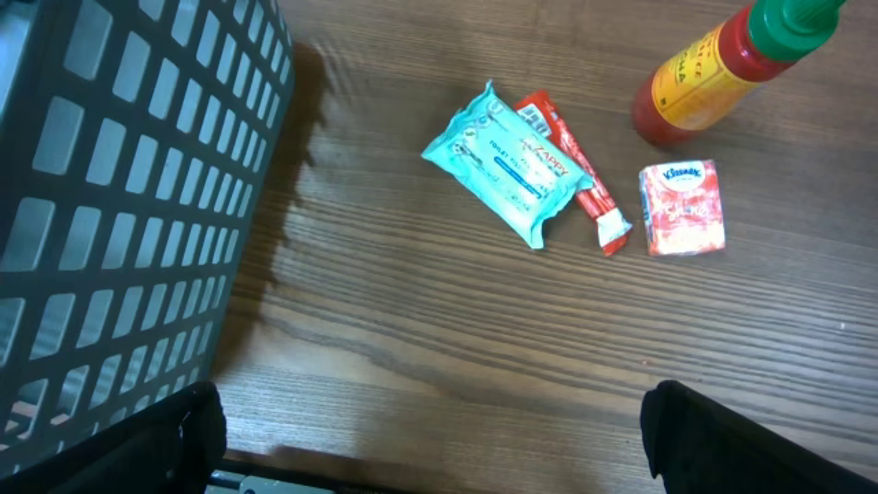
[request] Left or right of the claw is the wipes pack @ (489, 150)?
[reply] right
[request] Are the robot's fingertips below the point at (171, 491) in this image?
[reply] no
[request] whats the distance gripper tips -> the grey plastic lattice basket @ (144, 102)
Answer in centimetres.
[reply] roughly 19 centimetres
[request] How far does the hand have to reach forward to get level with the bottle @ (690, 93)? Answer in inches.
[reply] roughly 10 inches
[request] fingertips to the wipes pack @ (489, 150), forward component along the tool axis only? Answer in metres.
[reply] roughly 0.29 metres
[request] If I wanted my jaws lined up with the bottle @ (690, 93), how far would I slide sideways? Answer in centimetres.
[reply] right: 17 centimetres
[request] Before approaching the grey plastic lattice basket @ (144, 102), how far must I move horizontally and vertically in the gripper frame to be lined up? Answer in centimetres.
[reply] left: 13 centimetres / up: 4 centimetres
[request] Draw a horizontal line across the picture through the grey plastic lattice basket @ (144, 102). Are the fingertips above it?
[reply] no
